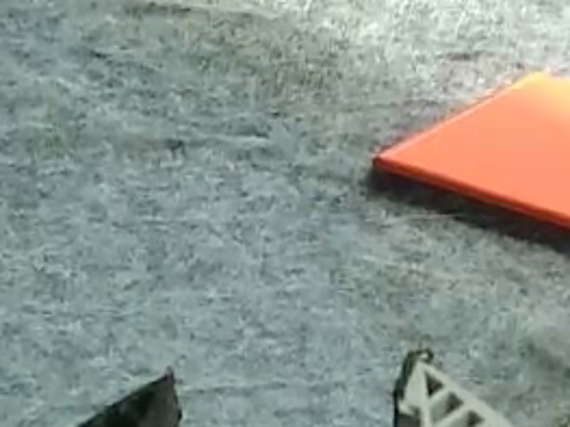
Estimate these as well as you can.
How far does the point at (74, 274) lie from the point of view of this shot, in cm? The point at (74, 274) has a depth from the camera of 18.1cm.
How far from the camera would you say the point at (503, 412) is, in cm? The depth of the point at (503, 412) is 18.7cm.
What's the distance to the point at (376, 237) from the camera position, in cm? Measured from the camera, the point at (376, 237) is 18.9cm away.
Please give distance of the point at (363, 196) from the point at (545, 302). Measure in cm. Straight-line distance, the point at (363, 196) to the point at (545, 302): 4.1cm.
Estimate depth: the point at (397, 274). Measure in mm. The distance between the lens and the point at (397, 274) is 189mm.
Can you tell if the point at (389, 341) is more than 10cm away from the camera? yes
